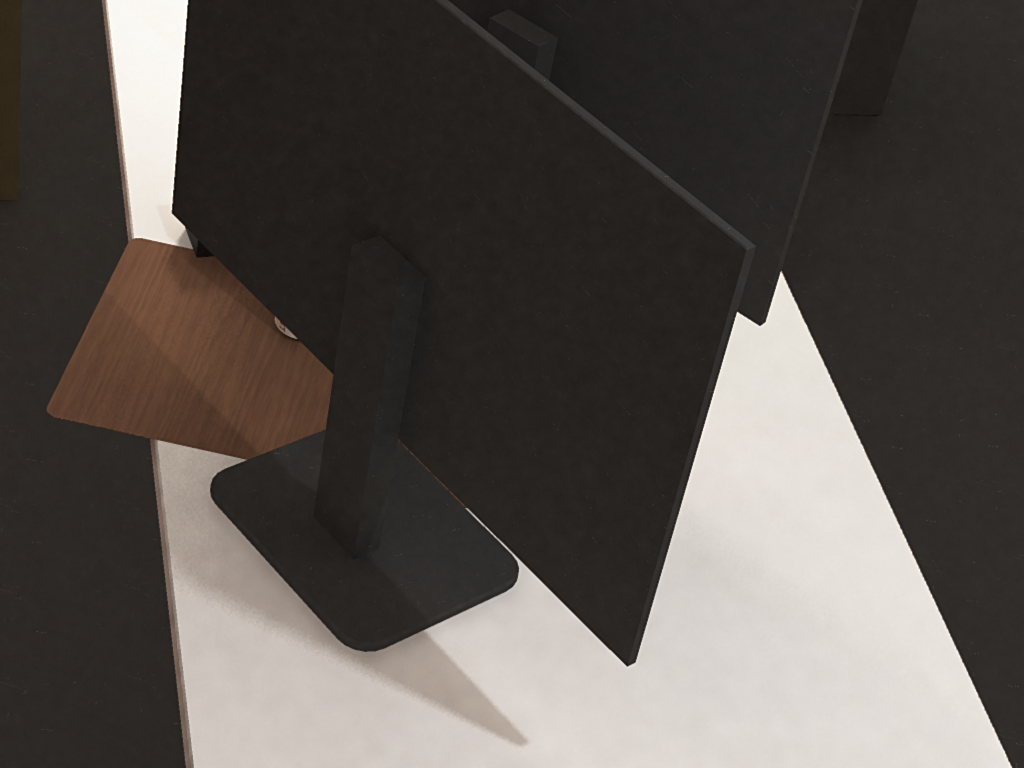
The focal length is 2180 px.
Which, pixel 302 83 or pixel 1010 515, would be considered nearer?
pixel 302 83

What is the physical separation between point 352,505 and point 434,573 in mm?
87

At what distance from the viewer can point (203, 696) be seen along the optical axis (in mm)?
1581

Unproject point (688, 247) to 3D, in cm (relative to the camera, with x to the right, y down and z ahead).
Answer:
(10.6, -8.2, 131.1)

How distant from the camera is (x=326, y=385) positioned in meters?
1.866

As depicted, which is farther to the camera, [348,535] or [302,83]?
[348,535]

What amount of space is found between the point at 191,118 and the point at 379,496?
1.120 feet

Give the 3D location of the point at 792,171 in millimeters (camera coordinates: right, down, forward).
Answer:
(221, -168, 1719)

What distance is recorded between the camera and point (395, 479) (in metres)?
1.775

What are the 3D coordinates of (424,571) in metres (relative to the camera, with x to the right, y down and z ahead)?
(-0.068, 0.146, 1.700)

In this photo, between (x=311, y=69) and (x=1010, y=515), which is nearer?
(x=311, y=69)

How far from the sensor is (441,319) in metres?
1.544

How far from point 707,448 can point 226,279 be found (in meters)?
0.457

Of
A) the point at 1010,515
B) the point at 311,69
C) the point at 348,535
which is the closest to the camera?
the point at 311,69

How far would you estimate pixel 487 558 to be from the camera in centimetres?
172.2

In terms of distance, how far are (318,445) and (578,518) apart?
368 mm

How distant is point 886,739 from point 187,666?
53.0 cm

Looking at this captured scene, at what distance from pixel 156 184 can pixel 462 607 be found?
0.595m

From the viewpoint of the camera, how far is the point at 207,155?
68.21 inches

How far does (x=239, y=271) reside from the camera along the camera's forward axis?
5.744 feet

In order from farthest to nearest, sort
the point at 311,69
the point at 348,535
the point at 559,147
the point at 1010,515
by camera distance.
1. the point at 1010,515
2. the point at 348,535
3. the point at 311,69
4. the point at 559,147

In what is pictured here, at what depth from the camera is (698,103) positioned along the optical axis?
1753 mm

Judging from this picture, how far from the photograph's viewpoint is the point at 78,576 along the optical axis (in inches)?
106.08
